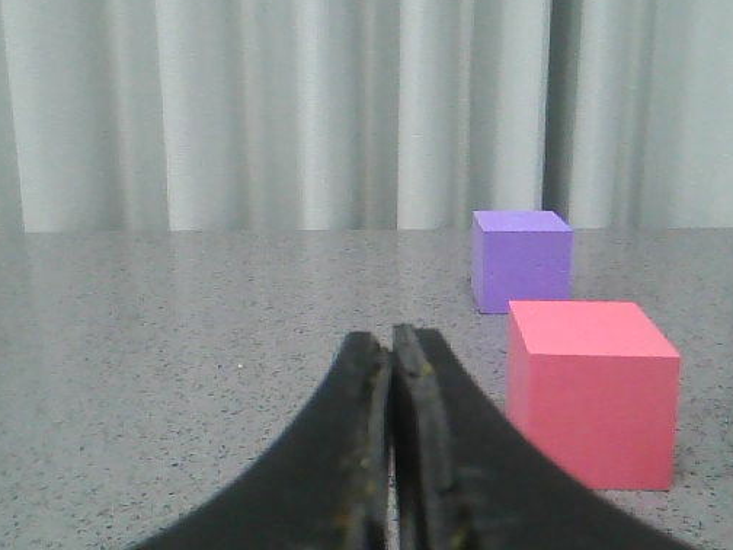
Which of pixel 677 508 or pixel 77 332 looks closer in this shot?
pixel 677 508

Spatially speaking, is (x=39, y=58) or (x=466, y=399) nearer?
(x=466, y=399)

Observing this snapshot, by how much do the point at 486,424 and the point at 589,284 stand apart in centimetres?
48.2

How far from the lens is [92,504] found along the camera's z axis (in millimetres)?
300

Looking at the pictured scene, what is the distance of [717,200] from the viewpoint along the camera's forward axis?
0.717 meters

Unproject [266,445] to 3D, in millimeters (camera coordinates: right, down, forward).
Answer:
(-45, 77, 336)

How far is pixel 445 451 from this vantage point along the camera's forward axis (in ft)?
0.263

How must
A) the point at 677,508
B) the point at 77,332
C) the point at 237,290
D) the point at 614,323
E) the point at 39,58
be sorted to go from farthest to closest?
1. the point at 39,58
2. the point at 237,290
3. the point at 77,332
4. the point at 614,323
5. the point at 677,508

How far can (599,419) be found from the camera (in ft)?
0.953

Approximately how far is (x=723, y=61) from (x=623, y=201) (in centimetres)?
16.5

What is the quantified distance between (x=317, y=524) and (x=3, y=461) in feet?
1.025

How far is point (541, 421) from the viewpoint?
29.3 cm

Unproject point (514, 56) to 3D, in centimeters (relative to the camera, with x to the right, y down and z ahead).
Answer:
(14.3, -21.2, 67.4)

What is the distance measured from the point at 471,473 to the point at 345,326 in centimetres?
39.9

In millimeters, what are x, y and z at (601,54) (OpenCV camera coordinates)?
(226, -212, 668)

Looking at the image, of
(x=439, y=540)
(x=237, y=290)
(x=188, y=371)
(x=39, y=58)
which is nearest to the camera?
(x=439, y=540)

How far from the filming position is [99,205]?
74.0 cm

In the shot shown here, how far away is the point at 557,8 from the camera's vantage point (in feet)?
2.233

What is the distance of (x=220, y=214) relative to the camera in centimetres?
73.4

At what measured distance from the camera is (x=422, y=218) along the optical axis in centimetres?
71.9

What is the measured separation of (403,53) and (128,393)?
1.397 ft

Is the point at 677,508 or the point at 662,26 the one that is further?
the point at 662,26

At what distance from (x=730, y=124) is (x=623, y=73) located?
0.382ft
